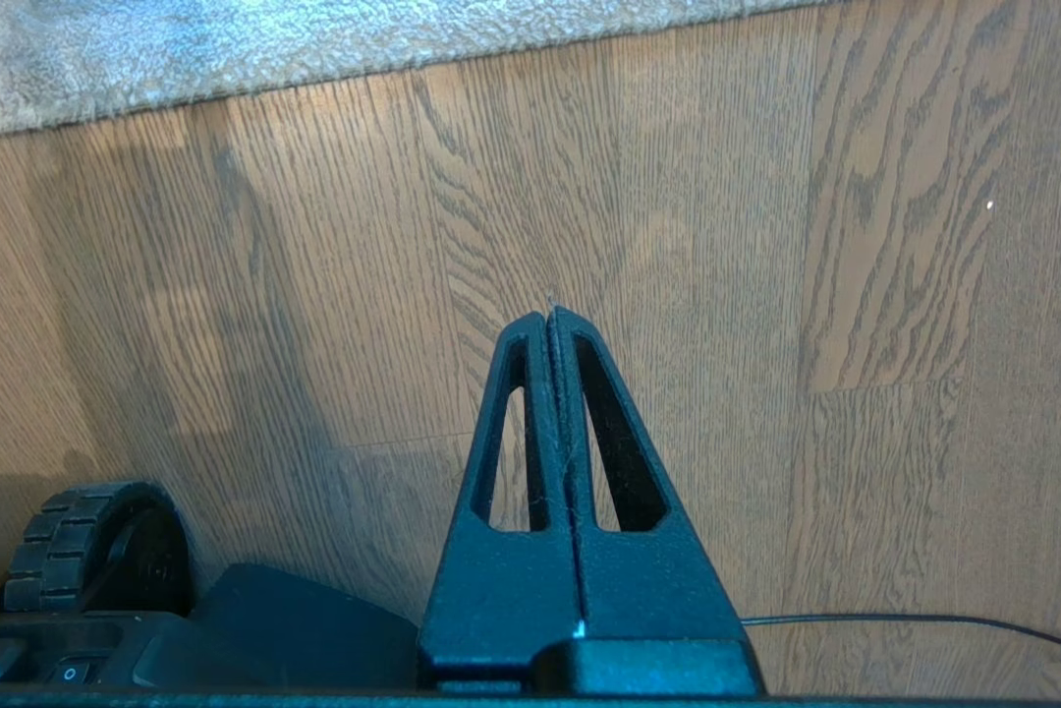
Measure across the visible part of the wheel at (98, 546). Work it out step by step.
Actual size ≈ 12.6 cm
Edges: (18, 546), (186, 547)
Size in the image = √((186 − 18)² + (547 − 546)²) = 168 px
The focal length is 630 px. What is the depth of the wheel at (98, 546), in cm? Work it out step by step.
Distance from the camera = focal length × actual size ÷ size in the image = 630 × 12.6 ÷ 168 = 47.2 cm
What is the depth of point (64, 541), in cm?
43.1
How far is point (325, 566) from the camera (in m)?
0.567
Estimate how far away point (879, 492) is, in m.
0.515
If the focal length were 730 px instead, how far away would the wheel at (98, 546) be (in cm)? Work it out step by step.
Distance from the camera = focal length × actual size ÷ size in the image = 730 × 12.6 ÷ 168 = 54.8 cm
